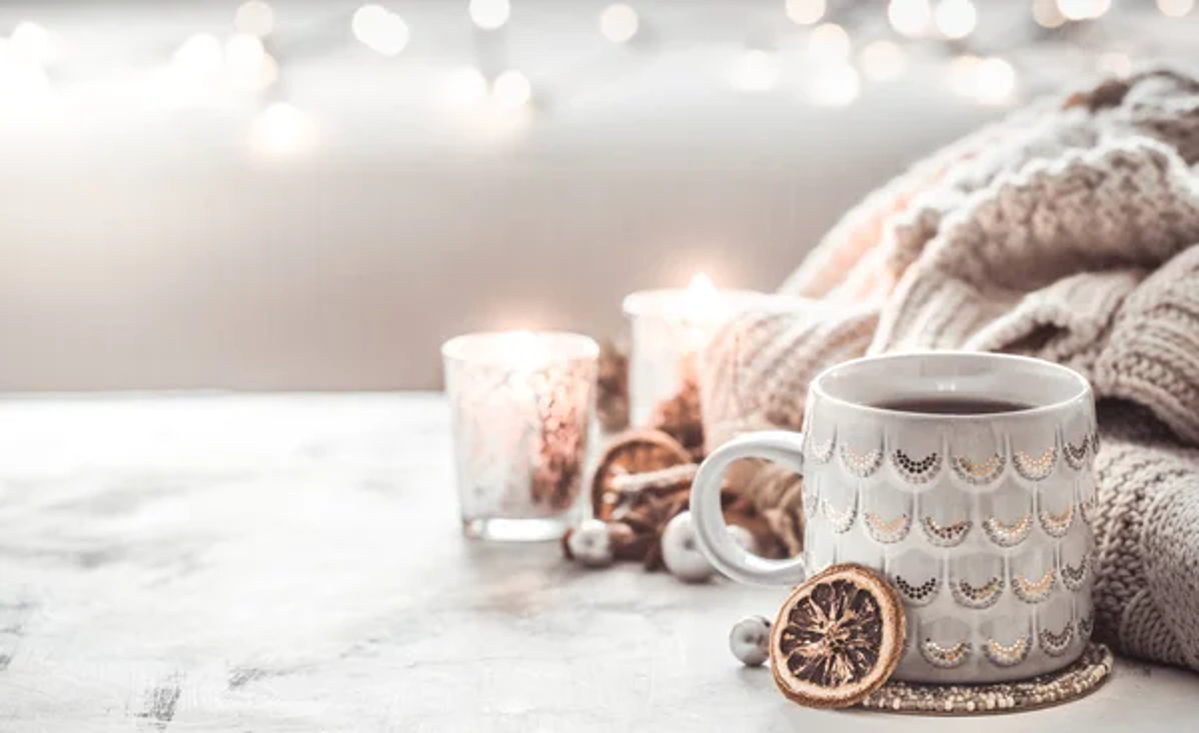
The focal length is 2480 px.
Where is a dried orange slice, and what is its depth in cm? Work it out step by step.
Pixel: (838, 638)
Endpoints: (792, 700), (882, 578)
Apparent span = sqrt((882 - 792)^2 + (700 - 578)^2) = 152 px
Actual span: about 4.6 cm
Distance = focal length * actual span / apparent span = 2480 * 4.6 / 152 = 75.1 cm
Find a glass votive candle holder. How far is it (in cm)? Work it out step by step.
Pixel: (520, 430)
Endpoints: (516, 540), (524, 332)
Apparent span = sqrt((524 - 516)^2 + (540 - 332)^2) = 208 px
Actual span: about 7.8 cm
Distance = focal length * actual span / apparent span = 2480 * 7.8 / 208 = 93.0 cm
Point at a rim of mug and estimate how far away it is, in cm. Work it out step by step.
Pixel: (952, 416)
Endpoints: (812, 384), (1090, 388)
Apparent span = sqrt((1090 - 812)^2 + (388 - 384)^2) = 278 px
Actual span: about 8.5 cm
Distance = focal length * actual span / apparent span = 2480 * 8.5 / 278 = 75.8 cm
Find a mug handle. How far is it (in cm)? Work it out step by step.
Pixel: (714, 514)
Endpoints: (740, 580), (746, 434)
Apparent span = sqrt((746 - 740)^2 + (580 - 434)^2) = 146 px
Actual span: about 4.7 cm
Distance = focal length * actual span / apparent span = 2480 * 4.7 / 146 = 79.8 cm
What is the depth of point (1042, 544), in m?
0.744
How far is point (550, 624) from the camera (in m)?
0.826
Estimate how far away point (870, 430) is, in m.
0.743
